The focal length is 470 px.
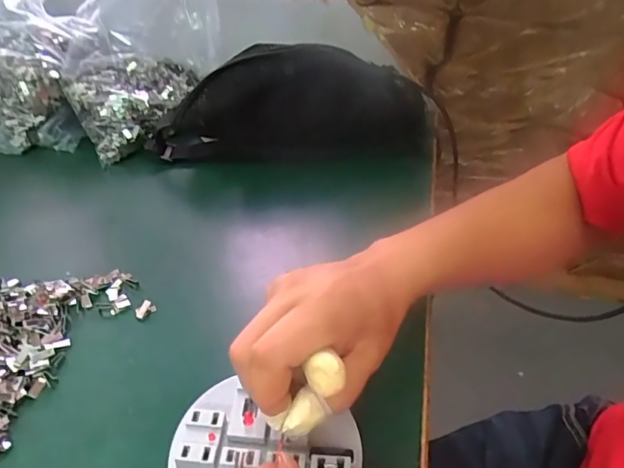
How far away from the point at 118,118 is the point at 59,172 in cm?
8.6

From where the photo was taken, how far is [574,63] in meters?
1.166

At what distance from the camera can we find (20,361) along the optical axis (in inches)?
12.30

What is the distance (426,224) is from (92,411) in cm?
25.8

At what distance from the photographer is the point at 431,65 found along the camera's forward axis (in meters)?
1.249

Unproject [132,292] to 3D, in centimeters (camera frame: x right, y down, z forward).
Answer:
(-14.0, 4.5, 36.9)

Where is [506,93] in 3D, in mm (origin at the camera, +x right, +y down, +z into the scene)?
(500, -361, 1215)

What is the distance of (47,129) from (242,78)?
0.805 feet

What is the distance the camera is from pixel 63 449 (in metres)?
0.271

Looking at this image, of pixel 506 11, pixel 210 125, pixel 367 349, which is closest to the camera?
pixel 367 349

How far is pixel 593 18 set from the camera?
1100 millimetres

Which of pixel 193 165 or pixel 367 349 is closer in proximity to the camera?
pixel 367 349

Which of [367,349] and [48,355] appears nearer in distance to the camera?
[367,349]

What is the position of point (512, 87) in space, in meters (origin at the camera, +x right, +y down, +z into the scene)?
(0.516, -0.375, 1.216)

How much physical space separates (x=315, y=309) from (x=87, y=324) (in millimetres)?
200

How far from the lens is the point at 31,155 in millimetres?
540

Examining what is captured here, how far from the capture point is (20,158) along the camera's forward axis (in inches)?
21.13

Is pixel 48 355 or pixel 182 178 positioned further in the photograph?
pixel 182 178

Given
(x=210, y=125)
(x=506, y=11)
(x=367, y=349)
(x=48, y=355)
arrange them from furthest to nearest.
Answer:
(x=506, y=11) → (x=210, y=125) → (x=48, y=355) → (x=367, y=349)

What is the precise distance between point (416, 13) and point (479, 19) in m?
0.153

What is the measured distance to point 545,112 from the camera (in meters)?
1.241

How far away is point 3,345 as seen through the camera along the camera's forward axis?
0.315m

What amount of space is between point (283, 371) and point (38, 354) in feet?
0.628
